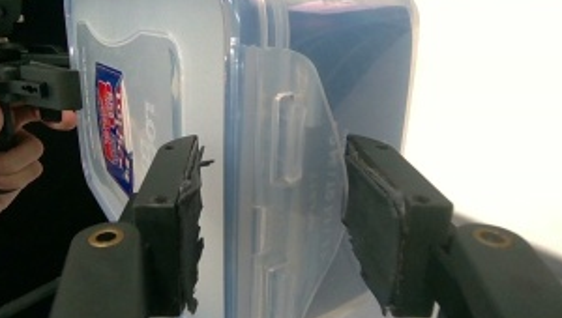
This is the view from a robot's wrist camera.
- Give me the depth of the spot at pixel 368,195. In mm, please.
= 90
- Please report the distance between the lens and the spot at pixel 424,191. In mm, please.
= 80
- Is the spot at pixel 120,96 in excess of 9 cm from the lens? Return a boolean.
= true
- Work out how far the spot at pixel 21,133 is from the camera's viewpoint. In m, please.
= 0.304
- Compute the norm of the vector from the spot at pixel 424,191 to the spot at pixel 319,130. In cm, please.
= 3.0
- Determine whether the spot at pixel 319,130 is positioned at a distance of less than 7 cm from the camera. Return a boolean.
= false
